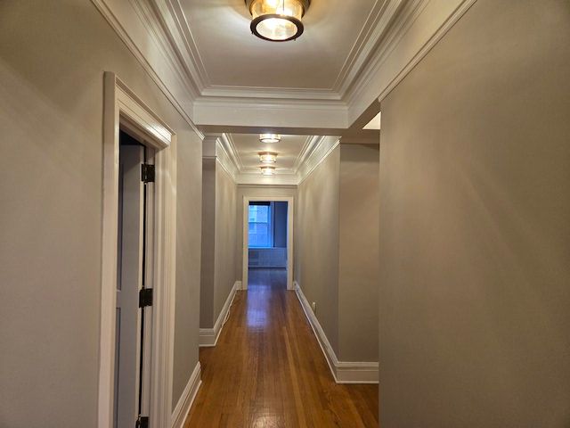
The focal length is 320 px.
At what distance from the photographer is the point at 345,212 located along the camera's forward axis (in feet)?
9.96

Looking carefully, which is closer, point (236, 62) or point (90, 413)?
point (90, 413)

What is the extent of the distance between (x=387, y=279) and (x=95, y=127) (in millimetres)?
1517

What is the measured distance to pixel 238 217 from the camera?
677 centimetres

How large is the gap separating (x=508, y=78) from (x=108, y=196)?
1.27 metres

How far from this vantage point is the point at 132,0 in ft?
4.23

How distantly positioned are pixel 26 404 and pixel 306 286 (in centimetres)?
472

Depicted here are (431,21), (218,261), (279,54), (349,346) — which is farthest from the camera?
(218,261)

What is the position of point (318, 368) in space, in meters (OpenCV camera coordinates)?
(0.34, 1.57, 3.25)

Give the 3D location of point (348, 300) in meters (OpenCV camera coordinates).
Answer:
(0.60, 0.81, 3.04)

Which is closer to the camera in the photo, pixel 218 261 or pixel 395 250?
pixel 395 250

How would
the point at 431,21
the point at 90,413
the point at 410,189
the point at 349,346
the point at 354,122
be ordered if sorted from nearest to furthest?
1. the point at 90,413
2. the point at 431,21
3. the point at 410,189
4. the point at 354,122
5. the point at 349,346

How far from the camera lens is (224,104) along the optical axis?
99.0 inches

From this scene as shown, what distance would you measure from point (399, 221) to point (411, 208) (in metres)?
0.15

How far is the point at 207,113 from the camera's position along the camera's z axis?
8.28 ft

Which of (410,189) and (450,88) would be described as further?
(410,189)

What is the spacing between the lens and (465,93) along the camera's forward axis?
1.04 m

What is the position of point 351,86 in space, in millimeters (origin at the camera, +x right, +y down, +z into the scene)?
(467, -894, 2256)

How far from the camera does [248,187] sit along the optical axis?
6828 mm

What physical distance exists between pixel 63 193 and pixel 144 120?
685 millimetres

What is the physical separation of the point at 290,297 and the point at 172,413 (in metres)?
4.28

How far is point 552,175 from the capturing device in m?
0.71

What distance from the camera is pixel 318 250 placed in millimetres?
4262
